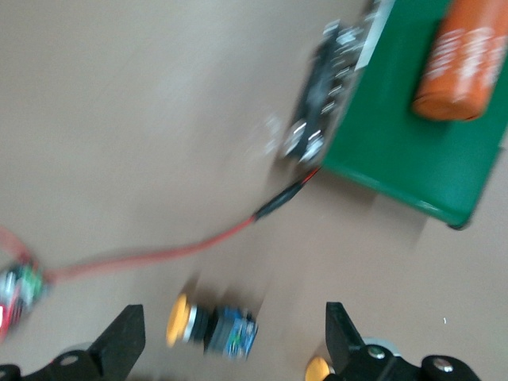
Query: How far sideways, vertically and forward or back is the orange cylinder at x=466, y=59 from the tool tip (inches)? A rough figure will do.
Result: 6 to the right, 6 up, 3 forward
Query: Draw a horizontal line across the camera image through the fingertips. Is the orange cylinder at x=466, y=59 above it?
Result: yes
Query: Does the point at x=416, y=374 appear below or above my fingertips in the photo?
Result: below
